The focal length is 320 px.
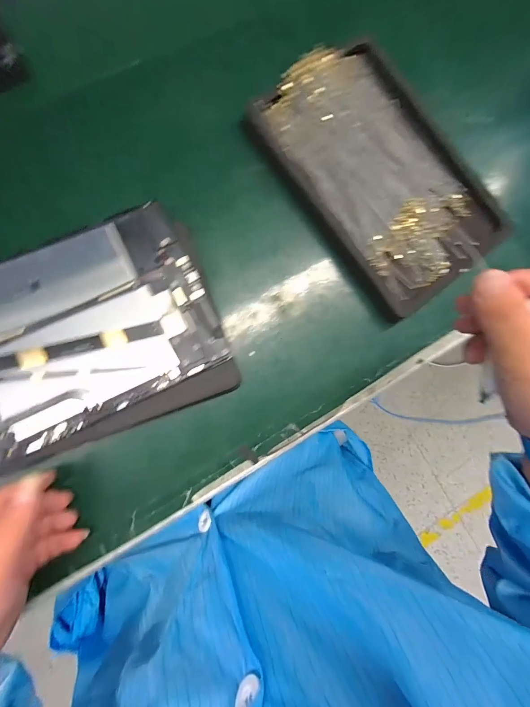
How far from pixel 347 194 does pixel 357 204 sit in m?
0.01

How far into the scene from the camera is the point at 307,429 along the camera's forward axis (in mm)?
303

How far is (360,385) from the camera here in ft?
1.02

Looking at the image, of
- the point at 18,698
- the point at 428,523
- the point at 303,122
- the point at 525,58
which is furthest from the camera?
the point at 428,523

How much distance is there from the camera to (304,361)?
308mm

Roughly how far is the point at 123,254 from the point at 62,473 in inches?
7.42

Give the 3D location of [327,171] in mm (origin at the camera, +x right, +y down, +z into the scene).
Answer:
(58, -171, 303)

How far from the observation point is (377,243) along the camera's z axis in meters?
0.31

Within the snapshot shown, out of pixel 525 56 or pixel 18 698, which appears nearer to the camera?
pixel 18 698

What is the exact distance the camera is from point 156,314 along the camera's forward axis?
0.883 feet

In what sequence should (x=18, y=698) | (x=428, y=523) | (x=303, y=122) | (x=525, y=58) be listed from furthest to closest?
1. (x=428, y=523)
2. (x=525, y=58)
3. (x=303, y=122)
4. (x=18, y=698)

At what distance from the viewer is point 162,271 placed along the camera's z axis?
27.2cm

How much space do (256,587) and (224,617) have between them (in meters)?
0.03

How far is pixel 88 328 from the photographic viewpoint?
263 mm

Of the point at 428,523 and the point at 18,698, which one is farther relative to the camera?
the point at 428,523

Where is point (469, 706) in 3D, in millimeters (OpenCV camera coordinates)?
(88, 152, 139)

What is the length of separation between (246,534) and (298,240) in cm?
28.1

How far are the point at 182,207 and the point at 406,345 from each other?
25.3cm

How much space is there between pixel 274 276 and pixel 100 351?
0.17m

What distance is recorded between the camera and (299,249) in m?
0.32

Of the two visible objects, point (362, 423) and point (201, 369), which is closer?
point (201, 369)

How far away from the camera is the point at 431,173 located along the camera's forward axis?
0.32m

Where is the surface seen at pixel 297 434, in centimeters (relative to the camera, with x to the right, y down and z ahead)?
(3.0, 7.6, 30.2)
